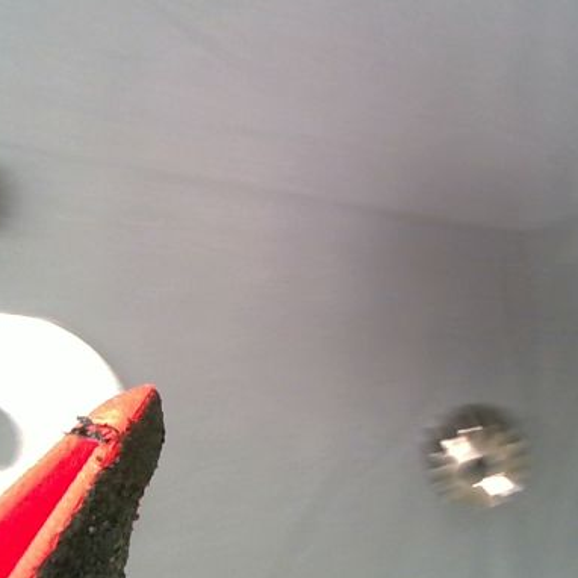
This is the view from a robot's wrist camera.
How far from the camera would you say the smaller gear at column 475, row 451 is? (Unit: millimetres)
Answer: 338 millimetres, roughly.
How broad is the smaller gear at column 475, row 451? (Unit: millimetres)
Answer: I'd estimate 60 millimetres.
